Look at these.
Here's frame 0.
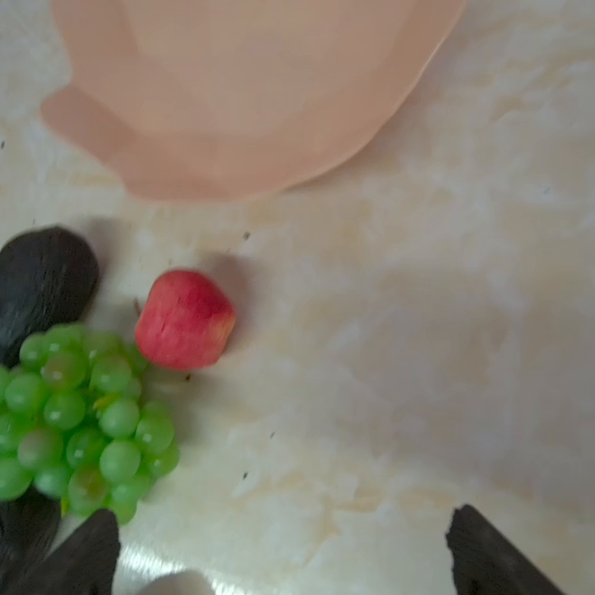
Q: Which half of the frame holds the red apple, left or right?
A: left
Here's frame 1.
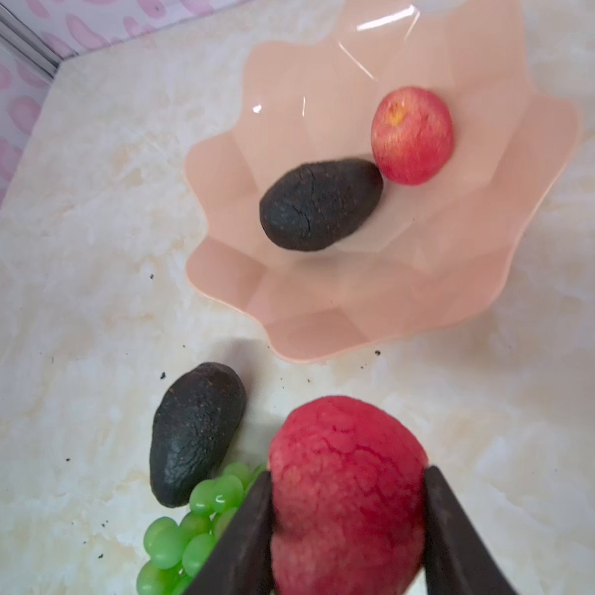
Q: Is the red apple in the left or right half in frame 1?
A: right
